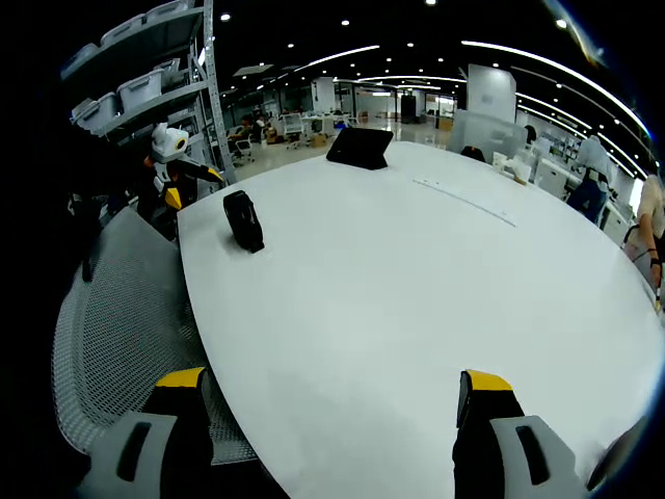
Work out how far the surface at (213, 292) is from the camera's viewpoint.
The depth is 265 mm.
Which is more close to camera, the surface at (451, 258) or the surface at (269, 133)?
It's the surface at (451, 258).
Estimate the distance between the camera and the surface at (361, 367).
The depth is 187 mm.
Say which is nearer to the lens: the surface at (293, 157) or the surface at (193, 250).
The surface at (193, 250) is in front.
